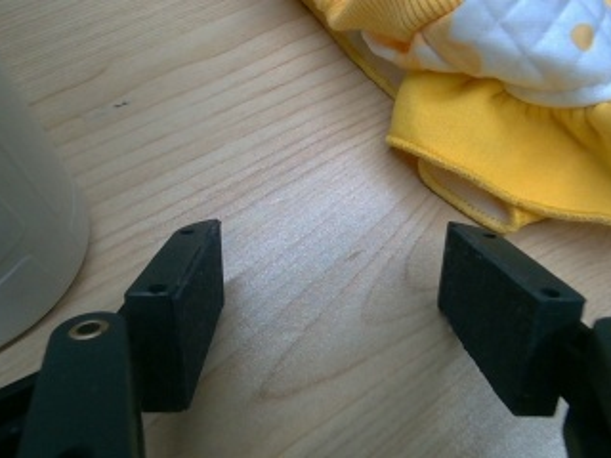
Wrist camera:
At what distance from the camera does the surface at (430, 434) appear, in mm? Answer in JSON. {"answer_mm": 93}
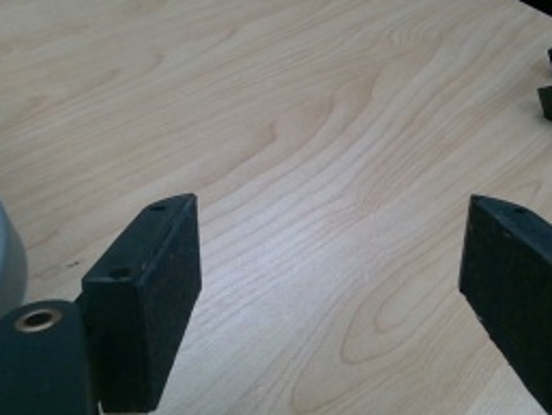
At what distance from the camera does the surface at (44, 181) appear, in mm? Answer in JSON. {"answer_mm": 231}
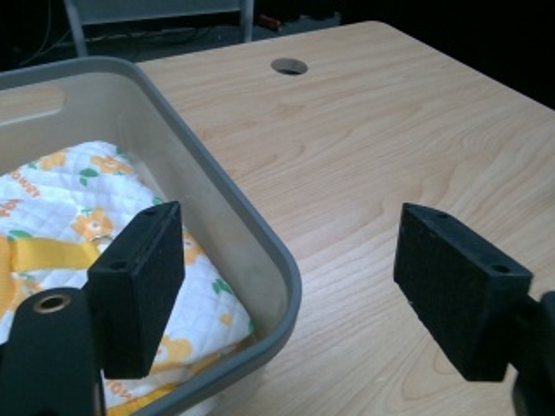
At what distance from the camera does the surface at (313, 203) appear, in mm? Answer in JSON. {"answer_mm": 326}
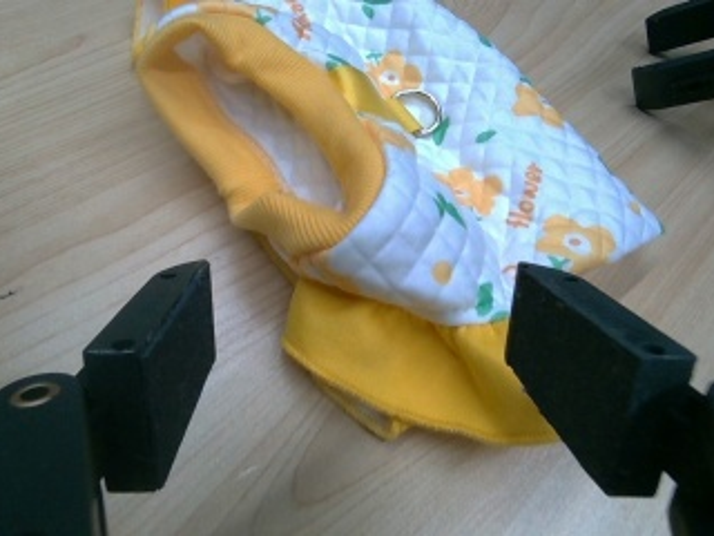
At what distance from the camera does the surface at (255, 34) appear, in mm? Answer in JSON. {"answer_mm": 169}
